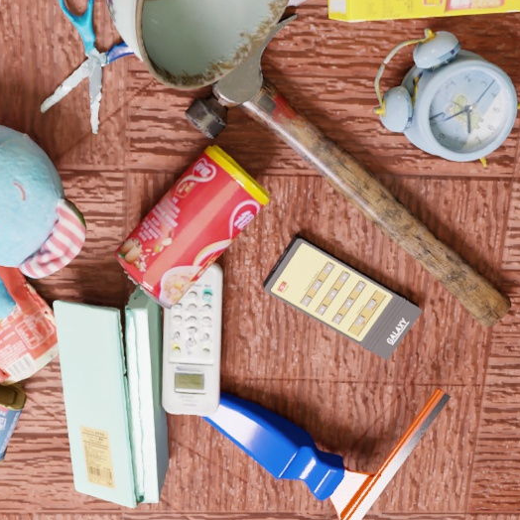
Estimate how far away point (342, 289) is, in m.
0.80
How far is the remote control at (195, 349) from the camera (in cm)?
78.6
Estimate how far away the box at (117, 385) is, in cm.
78.7
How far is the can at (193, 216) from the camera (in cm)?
73.9
